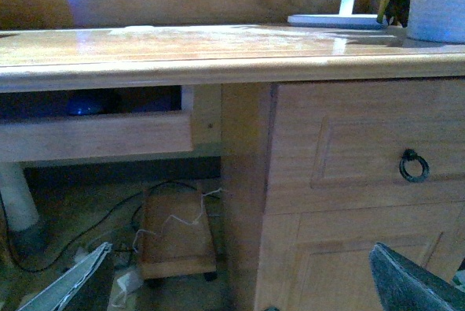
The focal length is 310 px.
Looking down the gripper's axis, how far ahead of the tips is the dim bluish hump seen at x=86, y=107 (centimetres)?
Approximately 28.9 centimetres

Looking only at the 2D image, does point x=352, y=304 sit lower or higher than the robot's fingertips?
Lower

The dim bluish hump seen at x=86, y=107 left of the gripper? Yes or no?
Yes

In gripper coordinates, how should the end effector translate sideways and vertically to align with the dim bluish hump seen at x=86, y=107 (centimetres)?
Left: 16.0 centimetres; down: 3.6 centimetres

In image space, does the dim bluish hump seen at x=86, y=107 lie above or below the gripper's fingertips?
Above

